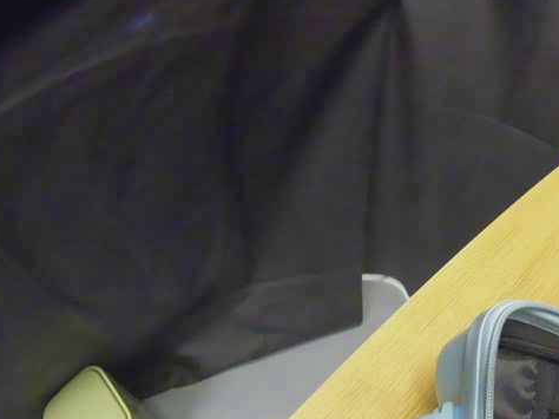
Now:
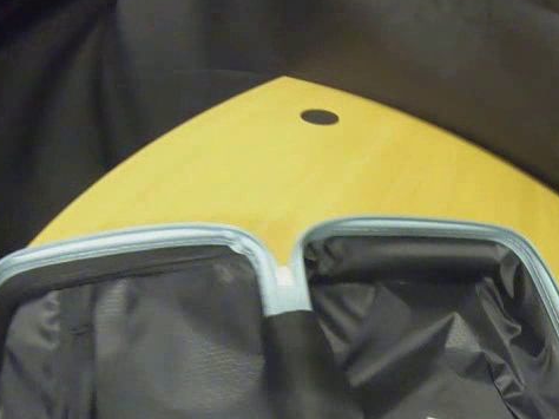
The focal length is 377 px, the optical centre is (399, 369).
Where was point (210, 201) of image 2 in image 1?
out of view
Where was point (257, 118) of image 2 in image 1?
out of view
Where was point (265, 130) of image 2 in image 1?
out of view
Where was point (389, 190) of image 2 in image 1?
out of view
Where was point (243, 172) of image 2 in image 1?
out of view
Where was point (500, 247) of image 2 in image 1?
out of view
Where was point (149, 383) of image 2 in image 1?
out of view
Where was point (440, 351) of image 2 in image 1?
out of view
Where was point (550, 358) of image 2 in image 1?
out of view
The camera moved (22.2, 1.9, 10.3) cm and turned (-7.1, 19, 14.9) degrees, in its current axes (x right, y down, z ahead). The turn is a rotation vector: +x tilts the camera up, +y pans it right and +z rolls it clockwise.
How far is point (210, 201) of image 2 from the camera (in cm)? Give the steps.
Same point in image 1: out of view, so can't triangulate
Depth by eye: about 30.1 cm
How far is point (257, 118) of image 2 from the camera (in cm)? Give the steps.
Same point in image 1: out of view, so can't triangulate
Depth by eye: about 37.5 cm
